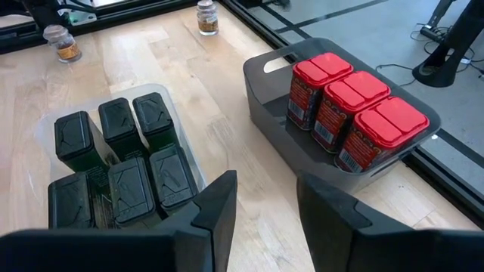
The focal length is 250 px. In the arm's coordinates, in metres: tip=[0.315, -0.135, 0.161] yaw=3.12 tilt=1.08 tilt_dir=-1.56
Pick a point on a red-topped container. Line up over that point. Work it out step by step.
Red-topped container: at (352, 94)
Where the gripper would land: (264, 269)
Error right in the picture ≈ 0.103 m
Error up in the picture ≈ 0.151 m
Picture right, in the arm's axes = (cos(yaw), sin(yaw)) = (cos(3.12), sin(3.12)) = (-1.000, 0.022)
Picture up, in the arm's axes = (-sin(yaw), cos(yaw)) = (-0.022, -1.000)
Move = error right × picture right + error up × picture up = 0.103 × (-1.000, 0.022) + 0.151 × (-0.022, -1.000) = (-0.106, -0.149) m
New position = tip + move = (0.315, -0.135) + (-0.106, -0.149) = (0.209, -0.284) m
Length of the move = √((-0.106)² + (-0.149)²) = 0.183 m
Lined up to begin with (within 0.02 m)? 0.183 ≥ 0.02, so no
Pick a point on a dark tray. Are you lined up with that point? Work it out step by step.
Dark tray: at (301, 151)
Where the gripper would land: (264, 269)
Error right in the picture ≈ 0.044 m
Error up in the picture ≈ 0.100 m
Picture right, in the arm's axes = (cos(yaw), sin(yaw)) = (cos(3.12), sin(3.12)) = (-1.000, 0.022)
Picture up, in the arm's axes = (-sin(yaw), cos(yaw)) = (-0.022, -1.000)
Move = error right × picture right + error up × picture up = 0.044 × (-1.000, 0.022) + 0.100 × (-0.022, -1.000) = (-0.046, -0.099) m
New position = tip + move = (0.315, -0.135) + (-0.046, -0.099) = (0.269, -0.234) m
Length of the move = √((-0.046)² + (-0.099)²) = 0.109 m
Lined up (within 0.02 m)? 0.109 ≥ 0.02, so no
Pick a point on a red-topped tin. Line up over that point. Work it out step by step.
Red-topped tin: at (316, 72)
Where the gripper would land: (264, 269)
Error right in the picture ≈ 0.072 m
Error up in the picture ≈ 0.192 m
Picture right, in the arm's axes = (cos(yaw), sin(yaw)) = (cos(3.12), sin(3.12)) = (-1.000, 0.022)
Picture up, in the arm's axes = (-sin(yaw), cos(yaw)) = (-0.022, -1.000)
Move = error right × picture right + error up × picture up = 0.072 × (-1.000, 0.022) + 0.192 × (-0.022, -1.000) = (-0.076, -0.190) m
New position = tip + move = (0.315, -0.135) + (-0.076, -0.190) = (0.239, -0.325) m
Length of the move = √((-0.076)² + (-0.190)²) = 0.205 m
Lined up to begin with (within 0.02 m)? 0.205 ≥ 0.02, so no
